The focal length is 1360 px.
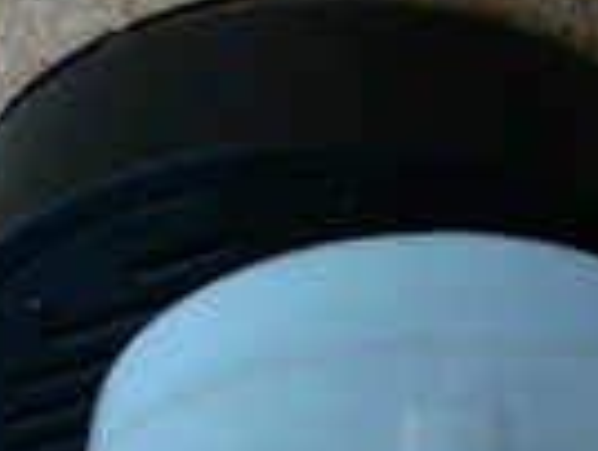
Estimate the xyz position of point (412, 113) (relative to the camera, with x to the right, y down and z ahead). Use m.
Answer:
(0.013, -0.012, 0.153)

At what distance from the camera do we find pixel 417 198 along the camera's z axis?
0.502ft

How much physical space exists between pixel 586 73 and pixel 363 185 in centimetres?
3.6

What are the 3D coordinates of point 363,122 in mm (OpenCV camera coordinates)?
(7, -11, 151)

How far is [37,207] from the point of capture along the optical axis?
15.8cm

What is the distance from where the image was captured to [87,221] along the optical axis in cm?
15.7

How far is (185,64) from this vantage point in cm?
16.3

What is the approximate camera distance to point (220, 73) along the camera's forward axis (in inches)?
6.31

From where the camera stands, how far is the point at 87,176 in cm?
15.6

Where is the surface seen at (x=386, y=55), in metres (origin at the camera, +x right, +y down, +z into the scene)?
(0.010, -0.020, 0.160)

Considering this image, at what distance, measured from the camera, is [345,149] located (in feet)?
0.488

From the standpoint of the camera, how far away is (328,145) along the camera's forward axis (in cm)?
14.9

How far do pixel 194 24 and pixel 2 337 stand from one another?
46 millimetres

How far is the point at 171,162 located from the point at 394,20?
33mm

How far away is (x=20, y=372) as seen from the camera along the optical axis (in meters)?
0.177
